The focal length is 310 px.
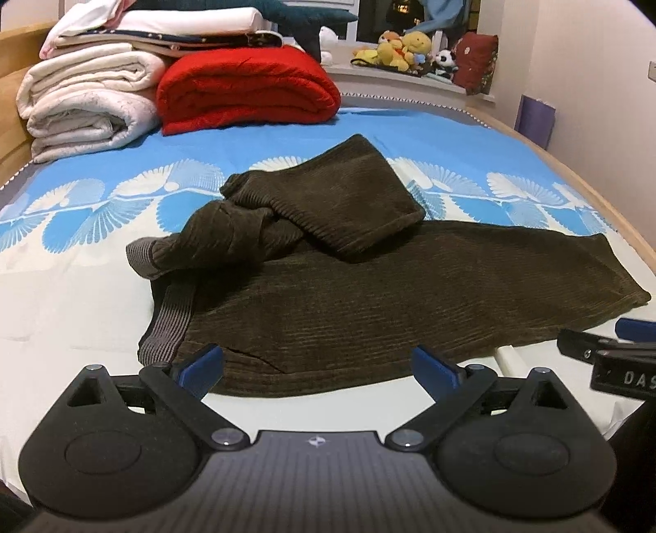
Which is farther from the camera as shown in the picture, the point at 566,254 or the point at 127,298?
the point at 566,254

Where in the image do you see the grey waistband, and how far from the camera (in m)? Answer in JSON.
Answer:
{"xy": [163, 323], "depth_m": 0.295}

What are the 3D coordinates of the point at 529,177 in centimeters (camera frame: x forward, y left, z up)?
(74.9, -64.1, 30.1)

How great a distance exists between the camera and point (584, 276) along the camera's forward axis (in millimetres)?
422

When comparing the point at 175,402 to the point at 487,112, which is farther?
the point at 487,112

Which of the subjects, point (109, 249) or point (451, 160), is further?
point (451, 160)

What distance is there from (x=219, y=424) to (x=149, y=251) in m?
0.255

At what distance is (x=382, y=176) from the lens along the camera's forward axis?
0.490m

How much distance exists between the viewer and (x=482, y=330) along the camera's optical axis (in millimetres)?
323

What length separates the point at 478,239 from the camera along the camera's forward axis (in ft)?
1.509

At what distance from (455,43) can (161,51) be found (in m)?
1.593

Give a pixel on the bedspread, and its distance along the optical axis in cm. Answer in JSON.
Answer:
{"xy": [82, 295], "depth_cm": 33.0}

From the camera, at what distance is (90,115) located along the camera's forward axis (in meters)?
0.650

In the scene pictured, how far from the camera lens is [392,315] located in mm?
348

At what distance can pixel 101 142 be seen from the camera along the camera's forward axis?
71.1cm

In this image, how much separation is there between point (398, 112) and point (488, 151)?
0.385 m

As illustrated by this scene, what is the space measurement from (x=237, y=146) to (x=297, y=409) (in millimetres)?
655

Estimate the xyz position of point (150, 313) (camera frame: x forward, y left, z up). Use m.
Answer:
(0.325, 0.205, -0.045)

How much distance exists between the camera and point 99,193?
1.755 feet

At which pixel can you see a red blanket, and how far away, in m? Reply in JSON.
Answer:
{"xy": [245, 88], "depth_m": 0.738}
